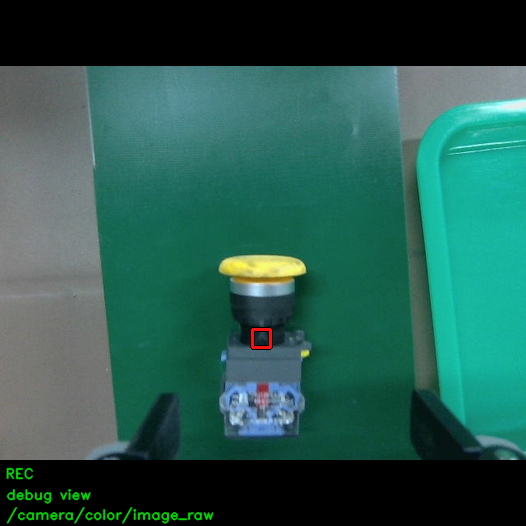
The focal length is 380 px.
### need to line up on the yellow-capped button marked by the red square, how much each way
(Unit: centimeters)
1.3 to the left, then 2.6 up

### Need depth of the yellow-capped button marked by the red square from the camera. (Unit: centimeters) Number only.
16.5

